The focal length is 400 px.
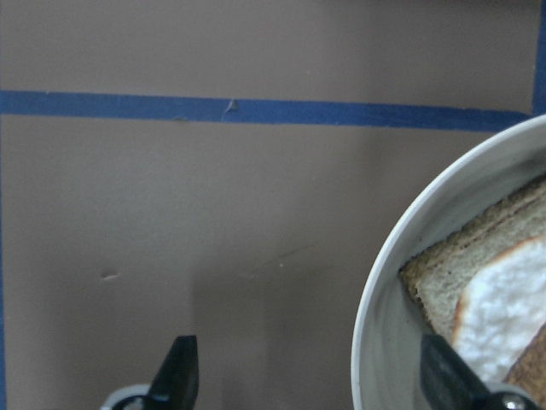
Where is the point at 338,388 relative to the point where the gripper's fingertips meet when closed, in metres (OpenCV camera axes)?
(0.017, 0.027, 0.025)

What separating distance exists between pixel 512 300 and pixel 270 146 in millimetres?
115

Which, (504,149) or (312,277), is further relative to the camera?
(312,277)

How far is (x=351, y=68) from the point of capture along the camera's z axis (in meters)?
0.17

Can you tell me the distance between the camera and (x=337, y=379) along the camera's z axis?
184 millimetres

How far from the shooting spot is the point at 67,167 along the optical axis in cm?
16.7

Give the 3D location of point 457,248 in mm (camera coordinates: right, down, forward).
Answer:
(74, 17, 161)

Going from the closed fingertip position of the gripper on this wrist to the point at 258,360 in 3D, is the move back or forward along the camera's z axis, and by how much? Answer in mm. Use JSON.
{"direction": "forward", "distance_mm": 21}

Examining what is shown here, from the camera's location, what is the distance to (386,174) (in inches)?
6.91

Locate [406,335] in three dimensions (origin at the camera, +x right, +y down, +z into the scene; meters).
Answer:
(0.061, 0.060, 0.184)

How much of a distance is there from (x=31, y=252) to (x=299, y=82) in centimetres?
13.6

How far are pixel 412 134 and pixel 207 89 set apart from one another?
0.298 ft

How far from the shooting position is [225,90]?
0.17 m

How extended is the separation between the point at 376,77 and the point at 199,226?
0.10 meters

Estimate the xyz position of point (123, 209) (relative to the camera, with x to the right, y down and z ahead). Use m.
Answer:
(-0.065, 0.001, 0.170)

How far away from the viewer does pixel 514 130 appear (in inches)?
5.83

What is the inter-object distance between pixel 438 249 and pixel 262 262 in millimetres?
75

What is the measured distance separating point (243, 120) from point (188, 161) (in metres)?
0.03

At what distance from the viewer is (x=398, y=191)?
0.580 ft

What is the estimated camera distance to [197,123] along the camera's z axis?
0.551 feet

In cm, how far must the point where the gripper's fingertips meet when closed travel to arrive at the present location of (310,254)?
4.0

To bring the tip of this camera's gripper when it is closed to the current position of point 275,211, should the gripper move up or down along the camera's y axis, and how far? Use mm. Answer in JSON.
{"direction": "up", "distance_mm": 55}

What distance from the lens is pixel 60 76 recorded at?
163 mm
